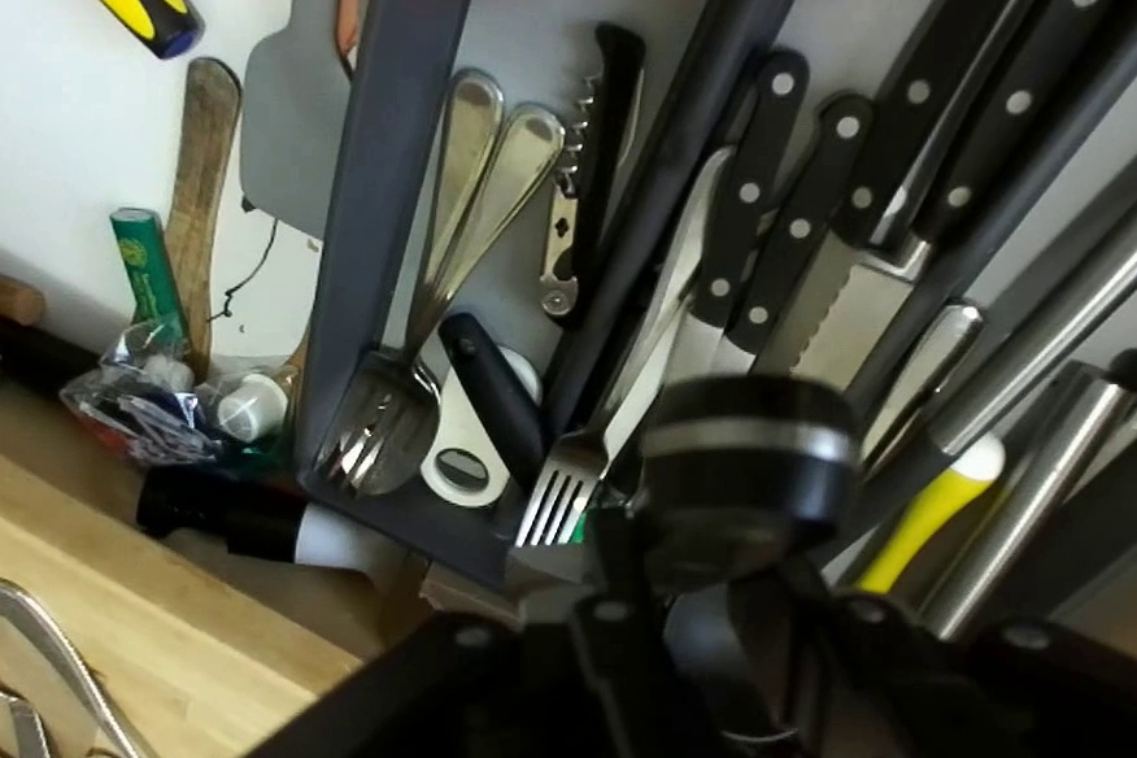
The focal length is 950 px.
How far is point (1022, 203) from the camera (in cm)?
31.4
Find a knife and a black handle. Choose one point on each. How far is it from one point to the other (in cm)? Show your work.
Knife: pixel (743, 199), depth ≈ 35.5 cm
Black handle: pixel (846, 114), depth ≈ 33.1 cm
Gap across the image ≈ 3.8 cm
Depth gap = 35.5 - 33.1 = 2.4 cm
Distance = √(gap across the image² + depth gap²) = √(3.8² + 2.4²) = 4.5 cm
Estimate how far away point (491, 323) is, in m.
0.443
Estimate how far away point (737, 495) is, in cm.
13.4
